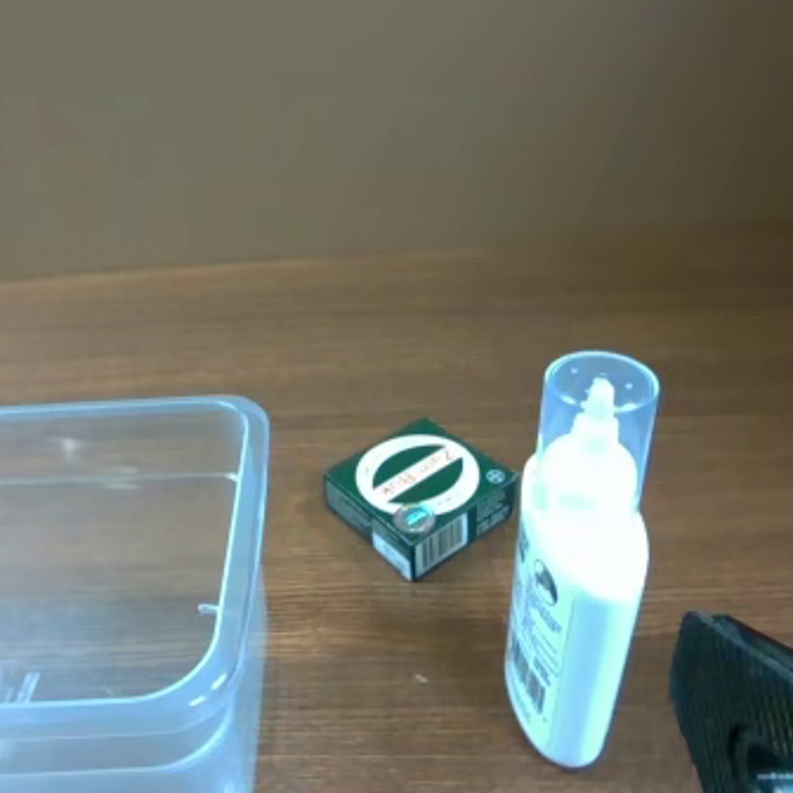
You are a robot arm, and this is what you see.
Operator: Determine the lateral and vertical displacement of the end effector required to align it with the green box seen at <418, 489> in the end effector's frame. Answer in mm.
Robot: right 40 mm, down 120 mm
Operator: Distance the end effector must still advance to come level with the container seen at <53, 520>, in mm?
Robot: roughly 243 mm
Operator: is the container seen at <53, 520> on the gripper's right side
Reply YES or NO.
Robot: NO
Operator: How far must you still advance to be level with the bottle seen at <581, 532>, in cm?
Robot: roughly 10.3 cm
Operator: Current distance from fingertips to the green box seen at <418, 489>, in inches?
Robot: roughly 9.9 in
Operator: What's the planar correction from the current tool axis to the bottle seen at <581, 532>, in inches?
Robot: right 2.8 in, down 2.3 in
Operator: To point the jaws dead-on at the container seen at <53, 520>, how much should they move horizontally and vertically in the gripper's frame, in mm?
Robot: left 138 mm, down 157 mm
